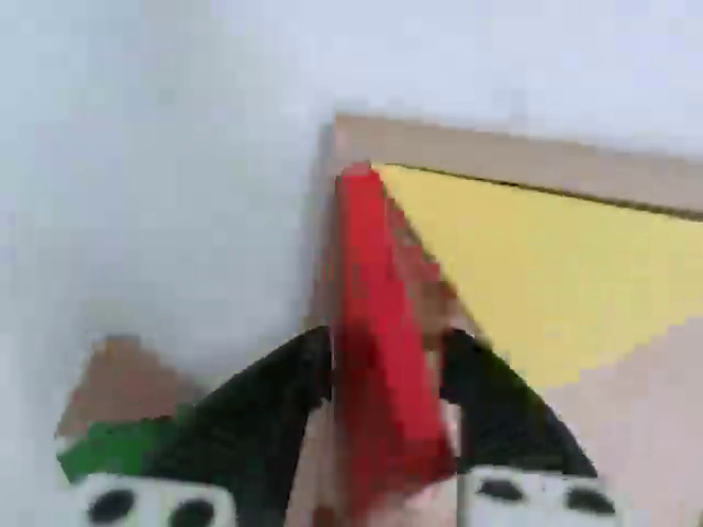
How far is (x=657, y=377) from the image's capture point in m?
0.119

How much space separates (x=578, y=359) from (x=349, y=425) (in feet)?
0.186

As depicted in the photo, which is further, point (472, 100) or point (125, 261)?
point (125, 261)

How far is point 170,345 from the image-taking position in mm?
140

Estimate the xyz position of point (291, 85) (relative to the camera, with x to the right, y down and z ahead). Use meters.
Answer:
(-0.018, -0.043, 0.120)

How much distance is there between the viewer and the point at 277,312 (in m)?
0.132

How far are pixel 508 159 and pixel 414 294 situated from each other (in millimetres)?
37

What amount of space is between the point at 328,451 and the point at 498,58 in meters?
0.106

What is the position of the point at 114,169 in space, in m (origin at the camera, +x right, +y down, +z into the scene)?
(-0.067, -0.025, 0.133)

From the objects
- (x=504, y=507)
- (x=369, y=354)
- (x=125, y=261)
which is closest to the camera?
(x=504, y=507)

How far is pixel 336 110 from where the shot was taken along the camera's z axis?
0.119 meters

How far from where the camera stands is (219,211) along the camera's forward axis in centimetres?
13.0

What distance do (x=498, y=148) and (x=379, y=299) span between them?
0.143 ft

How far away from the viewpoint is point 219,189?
12.9 centimetres

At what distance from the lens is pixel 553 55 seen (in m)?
0.110

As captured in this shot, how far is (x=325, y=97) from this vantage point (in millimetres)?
119

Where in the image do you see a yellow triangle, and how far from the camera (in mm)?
(549, 264), 114 mm

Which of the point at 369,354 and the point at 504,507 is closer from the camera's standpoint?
the point at 504,507
